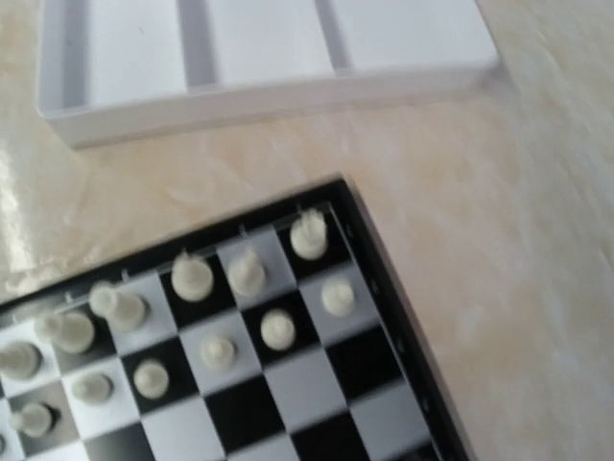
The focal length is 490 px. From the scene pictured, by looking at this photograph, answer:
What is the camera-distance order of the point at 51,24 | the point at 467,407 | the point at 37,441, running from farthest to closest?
the point at 51,24 > the point at 467,407 > the point at 37,441

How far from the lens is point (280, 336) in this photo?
0.23 metres

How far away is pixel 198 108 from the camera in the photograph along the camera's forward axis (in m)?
0.26

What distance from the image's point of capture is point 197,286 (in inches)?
9.11

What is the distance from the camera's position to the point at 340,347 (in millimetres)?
236

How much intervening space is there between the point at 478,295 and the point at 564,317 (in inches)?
2.28

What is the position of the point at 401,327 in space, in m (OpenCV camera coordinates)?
(0.050, 0.049, 0.242)

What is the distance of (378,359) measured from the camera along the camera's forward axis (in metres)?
0.24

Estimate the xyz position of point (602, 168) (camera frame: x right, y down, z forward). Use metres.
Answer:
(0.204, -0.042, 0.299)

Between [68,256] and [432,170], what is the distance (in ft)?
0.70

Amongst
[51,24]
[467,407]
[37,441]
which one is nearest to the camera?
[37,441]

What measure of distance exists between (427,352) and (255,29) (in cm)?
22.4

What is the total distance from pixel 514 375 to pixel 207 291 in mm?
174

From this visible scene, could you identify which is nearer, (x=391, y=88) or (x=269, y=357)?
(x=269, y=357)

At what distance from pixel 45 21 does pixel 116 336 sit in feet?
0.61

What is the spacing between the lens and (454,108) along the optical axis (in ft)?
0.99

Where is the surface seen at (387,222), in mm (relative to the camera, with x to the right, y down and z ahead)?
(48, -5, 275)

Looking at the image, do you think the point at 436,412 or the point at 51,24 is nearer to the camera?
the point at 436,412

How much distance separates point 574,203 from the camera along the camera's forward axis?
289mm

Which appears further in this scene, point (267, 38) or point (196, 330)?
point (267, 38)

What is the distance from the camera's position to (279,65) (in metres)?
0.30

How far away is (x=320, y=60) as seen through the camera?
0.983 ft

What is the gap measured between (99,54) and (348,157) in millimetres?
171
